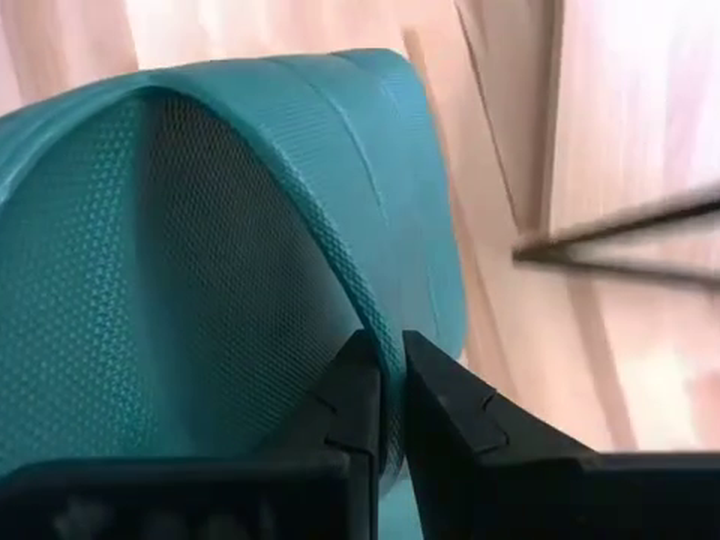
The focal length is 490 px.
Check if pixel (641, 191) is closer to camera than the teal slide at (144, 257).
Answer:
no
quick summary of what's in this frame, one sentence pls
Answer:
A black gripper is pinching the edge of a curved teal item with a textured inner surface, above a light wood-look floor with a blurry dark object at the right.
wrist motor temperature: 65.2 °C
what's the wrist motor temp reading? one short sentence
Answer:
The wrist motor temperature is 65.2 °C.
Check whether pixel (710, 105) lies at a greater depth than pixel (198, 266).
Answer:
yes
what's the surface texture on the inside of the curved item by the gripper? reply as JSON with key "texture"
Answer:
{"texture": "fine raised dots in a mesh-like pattern"}
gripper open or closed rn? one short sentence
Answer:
The gripper is closed on the edge of the item between its fingers.
